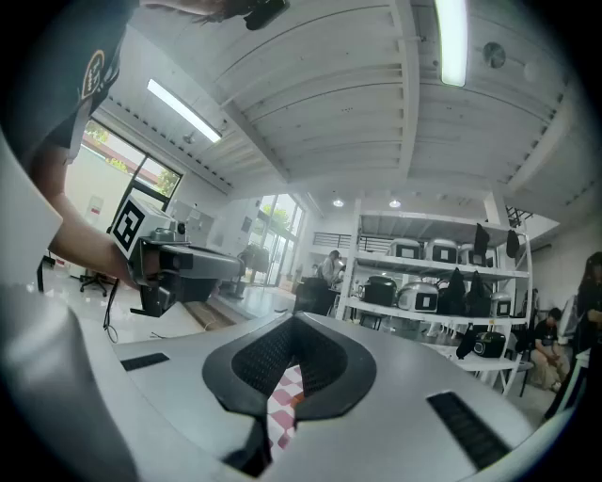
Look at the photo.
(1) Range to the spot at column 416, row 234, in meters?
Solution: 1.38
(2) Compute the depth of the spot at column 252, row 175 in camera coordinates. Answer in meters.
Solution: 2.83
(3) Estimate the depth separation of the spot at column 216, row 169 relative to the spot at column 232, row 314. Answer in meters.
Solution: 0.64
